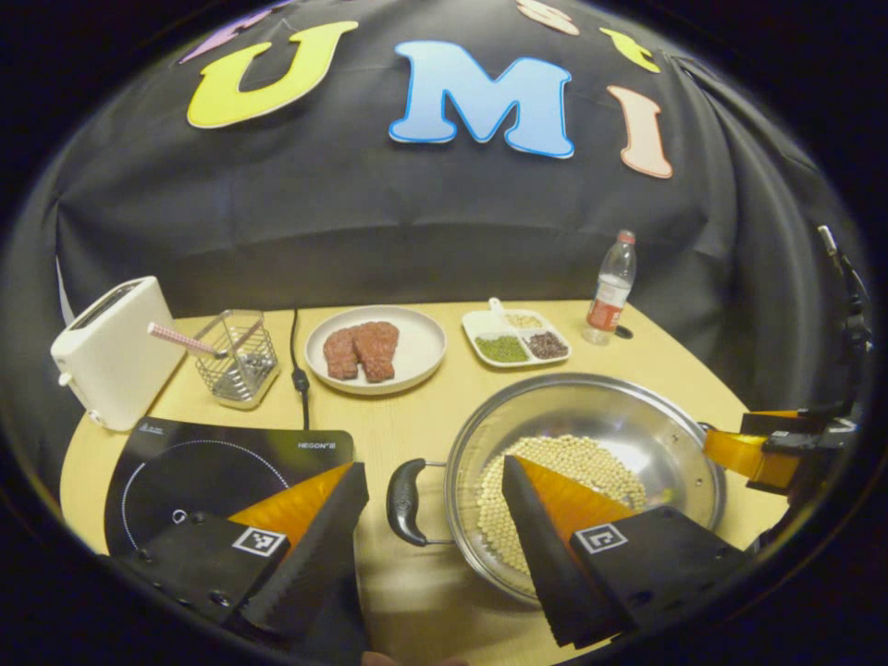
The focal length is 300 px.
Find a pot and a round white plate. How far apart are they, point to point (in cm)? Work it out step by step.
Pot: at (569, 403), depth ≈ 28.5 cm
Round white plate: at (421, 348), depth ≈ 47.7 cm
Difference across the image ≈ 17.4 cm
Depth difference = 47.7 − 28.5 = 19.2 cm
Distance = √(difference across the image² + depth difference²) = √(17.4² + 19.2²) = 25.9 cm
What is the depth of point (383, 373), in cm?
40.2
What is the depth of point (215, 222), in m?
0.436
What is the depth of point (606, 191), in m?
0.501
